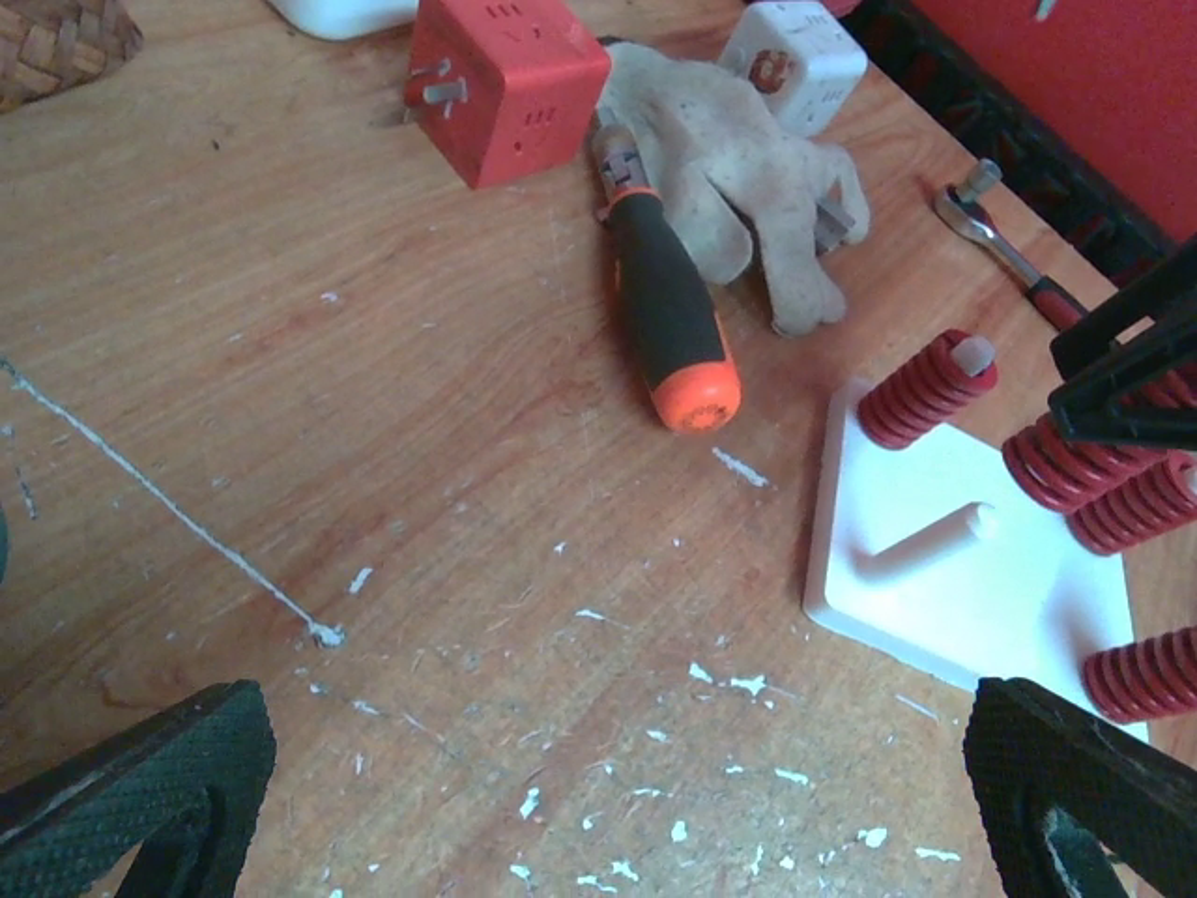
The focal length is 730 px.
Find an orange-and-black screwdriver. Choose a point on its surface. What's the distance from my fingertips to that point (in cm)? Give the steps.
Where the fingertips would meet: pixel (616, 714), depth ~ 9.5 cm
Orange-and-black screwdriver: pixel (692, 375), depth ~ 27.2 cm
Forward = object depth - fingertip depth = 27.2 - 9.5 = 17.7 cm
Right of the fingertips ~ 3.0 cm
Down from the fingertips ~ -6.4 cm
Straight-line distance = sqrt(forward**2 + right**2 + down**2) = sqrt(17.7**2 + 3.0**2 + (-6.4)**2) = 19.1 cm
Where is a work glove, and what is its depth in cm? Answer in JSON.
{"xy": [724, 167], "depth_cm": 34.5}
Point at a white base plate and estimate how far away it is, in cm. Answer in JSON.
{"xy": [1016, 607], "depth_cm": 30.7}
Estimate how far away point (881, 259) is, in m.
0.420
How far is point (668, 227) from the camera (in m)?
0.320
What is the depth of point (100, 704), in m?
0.189
